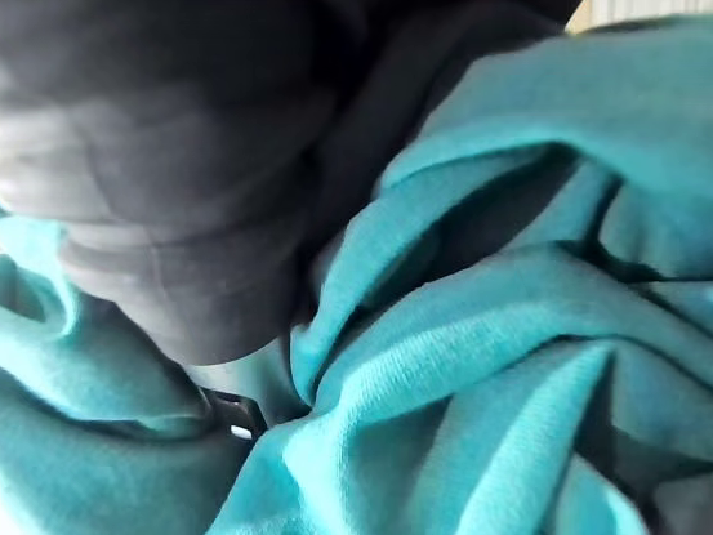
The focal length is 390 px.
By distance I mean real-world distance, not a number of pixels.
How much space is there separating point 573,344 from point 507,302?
12mm

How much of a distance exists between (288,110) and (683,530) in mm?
86

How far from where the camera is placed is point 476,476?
5.8 cm

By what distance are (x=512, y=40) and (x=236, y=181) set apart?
0.06m

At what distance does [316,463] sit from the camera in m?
0.06

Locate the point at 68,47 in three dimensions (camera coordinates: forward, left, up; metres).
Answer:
(0.046, 0.034, 0.026)

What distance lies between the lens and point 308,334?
68mm

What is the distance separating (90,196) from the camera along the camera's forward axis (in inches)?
2.36

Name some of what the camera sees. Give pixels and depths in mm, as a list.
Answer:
- teal folds (491, 360): 60 mm

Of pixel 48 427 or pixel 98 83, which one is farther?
pixel 48 427

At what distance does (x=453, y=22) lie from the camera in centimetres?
7.4

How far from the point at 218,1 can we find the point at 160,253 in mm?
38

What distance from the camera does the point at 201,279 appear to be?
67 millimetres

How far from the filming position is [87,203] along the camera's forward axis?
0.06 metres

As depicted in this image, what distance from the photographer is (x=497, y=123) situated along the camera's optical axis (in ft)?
0.21

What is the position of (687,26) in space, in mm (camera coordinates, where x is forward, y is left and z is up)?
(68, -55, 40)
